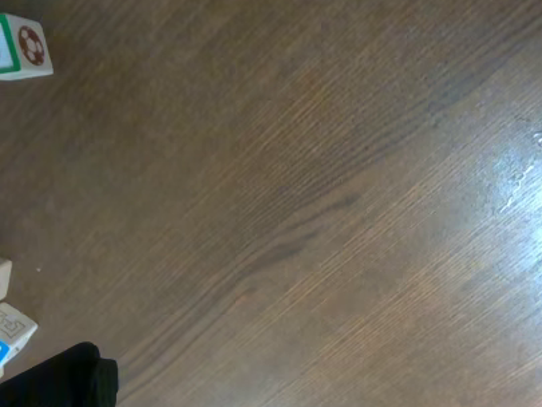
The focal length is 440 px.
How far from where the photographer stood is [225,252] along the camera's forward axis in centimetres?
30.3

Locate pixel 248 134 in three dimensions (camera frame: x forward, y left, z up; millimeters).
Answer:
(282, 14, 44)

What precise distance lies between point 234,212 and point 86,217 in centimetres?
10.1

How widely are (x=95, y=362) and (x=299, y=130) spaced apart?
0.210 meters

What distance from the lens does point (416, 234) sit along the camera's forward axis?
28.6 centimetres

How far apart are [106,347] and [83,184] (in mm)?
122

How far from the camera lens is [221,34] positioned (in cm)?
26.9

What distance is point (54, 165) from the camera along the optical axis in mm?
300

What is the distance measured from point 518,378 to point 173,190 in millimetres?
286

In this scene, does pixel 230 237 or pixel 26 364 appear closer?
pixel 230 237

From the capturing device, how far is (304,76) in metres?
0.269

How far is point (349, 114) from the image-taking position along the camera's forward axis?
0.272 metres

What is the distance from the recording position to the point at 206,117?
282mm

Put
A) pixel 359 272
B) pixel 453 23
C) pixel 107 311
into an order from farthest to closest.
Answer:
pixel 107 311
pixel 359 272
pixel 453 23

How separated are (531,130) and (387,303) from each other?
15.0 centimetres

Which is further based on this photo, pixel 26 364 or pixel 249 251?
pixel 26 364

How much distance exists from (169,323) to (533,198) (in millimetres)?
267

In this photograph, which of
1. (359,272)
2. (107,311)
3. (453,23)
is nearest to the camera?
(453,23)

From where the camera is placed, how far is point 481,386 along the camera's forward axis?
0.309 meters

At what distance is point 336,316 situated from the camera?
1.006 feet

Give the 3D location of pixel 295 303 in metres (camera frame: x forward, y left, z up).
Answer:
(0.307, -0.018, -0.071)

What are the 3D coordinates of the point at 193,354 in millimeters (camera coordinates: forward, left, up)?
(325, 56, -111)

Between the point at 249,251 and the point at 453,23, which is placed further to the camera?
the point at 249,251
